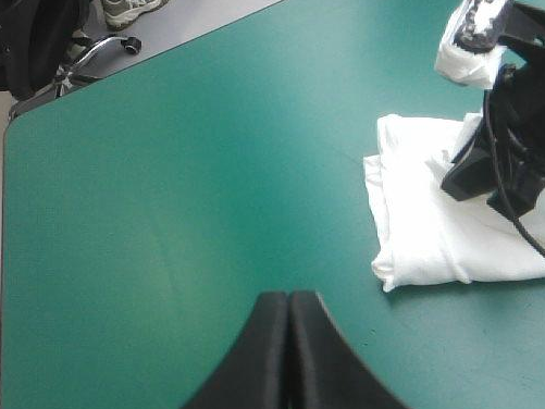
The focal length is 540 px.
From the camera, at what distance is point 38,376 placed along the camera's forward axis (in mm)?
546

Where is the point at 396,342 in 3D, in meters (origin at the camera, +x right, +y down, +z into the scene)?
(0.103, 0.114, 0.448)

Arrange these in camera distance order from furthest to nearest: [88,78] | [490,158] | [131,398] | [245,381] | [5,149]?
[88,78] > [5,149] > [131,398] > [490,158] > [245,381]

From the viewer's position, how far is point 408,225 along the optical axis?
1.506 feet

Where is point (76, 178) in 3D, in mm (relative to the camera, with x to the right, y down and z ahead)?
(-234, -31, 651)

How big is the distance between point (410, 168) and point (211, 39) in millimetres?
334

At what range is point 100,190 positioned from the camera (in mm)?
631

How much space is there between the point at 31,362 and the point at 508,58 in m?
0.568

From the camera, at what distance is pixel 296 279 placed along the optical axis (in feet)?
1.648

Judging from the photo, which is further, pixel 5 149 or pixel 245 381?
pixel 5 149

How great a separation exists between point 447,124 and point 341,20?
0.211m

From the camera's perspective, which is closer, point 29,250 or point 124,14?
point 29,250

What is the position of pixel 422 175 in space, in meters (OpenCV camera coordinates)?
(0.137, -0.026, 0.488)

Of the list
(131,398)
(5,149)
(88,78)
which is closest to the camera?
(131,398)

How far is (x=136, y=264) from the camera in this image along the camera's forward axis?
0.568 meters

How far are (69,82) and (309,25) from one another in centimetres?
134.4

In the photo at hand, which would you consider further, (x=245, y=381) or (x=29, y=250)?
(x=29, y=250)

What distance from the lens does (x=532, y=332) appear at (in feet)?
1.376

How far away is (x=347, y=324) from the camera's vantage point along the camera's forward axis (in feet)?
1.535

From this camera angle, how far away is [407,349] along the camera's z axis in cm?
44.3

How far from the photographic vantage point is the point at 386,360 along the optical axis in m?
0.444

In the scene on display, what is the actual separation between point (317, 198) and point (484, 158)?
19.2 cm

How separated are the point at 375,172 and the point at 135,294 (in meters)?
0.270
